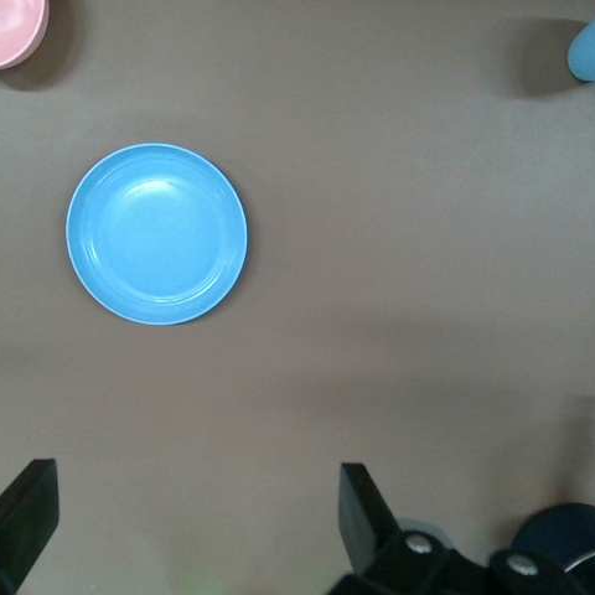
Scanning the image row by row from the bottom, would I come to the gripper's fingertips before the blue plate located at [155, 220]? yes
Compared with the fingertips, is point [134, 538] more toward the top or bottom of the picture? bottom
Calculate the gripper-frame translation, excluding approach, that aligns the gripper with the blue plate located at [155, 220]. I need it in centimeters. 7.5 centimeters to the left, 10.5 centimeters up
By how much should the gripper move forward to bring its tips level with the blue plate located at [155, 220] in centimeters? about 39.2 centimeters
